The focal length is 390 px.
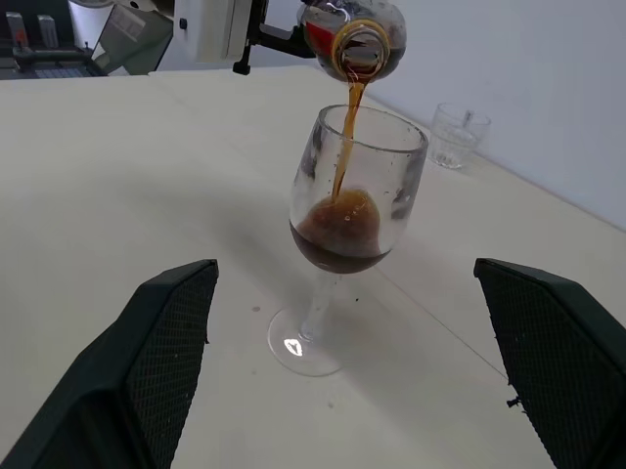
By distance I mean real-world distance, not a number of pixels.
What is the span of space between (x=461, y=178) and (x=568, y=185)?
15.2 cm

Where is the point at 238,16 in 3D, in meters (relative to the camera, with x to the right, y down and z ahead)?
(-0.037, -0.116, 0.204)

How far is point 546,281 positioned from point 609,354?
0.063 feet

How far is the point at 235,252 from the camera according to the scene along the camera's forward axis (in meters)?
0.350

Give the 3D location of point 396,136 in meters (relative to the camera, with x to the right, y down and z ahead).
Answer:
(0.047, -0.051, 0.202)

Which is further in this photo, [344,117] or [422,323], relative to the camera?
[422,323]

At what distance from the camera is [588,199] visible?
21.04 inches

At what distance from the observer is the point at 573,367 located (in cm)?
6.7

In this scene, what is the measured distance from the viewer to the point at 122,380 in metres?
0.057

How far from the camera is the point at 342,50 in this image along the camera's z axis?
0.613 feet

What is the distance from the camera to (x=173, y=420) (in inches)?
2.87

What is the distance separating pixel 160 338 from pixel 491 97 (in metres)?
0.650

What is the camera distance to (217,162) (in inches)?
18.51

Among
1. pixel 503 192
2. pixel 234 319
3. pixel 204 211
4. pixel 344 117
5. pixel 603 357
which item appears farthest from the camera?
pixel 503 192

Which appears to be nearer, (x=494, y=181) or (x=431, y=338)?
(x=431, y=338)

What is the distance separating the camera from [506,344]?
89 millimetres

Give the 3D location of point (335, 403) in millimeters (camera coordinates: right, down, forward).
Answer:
(18, 113, 255)

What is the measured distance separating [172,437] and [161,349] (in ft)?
0.062

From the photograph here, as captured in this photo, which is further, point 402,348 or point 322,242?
point 402,348

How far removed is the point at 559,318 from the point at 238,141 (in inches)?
19.64

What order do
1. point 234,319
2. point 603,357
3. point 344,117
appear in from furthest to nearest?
point 234,319, point 344,117, point 603,357

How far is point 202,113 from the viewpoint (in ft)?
1.895
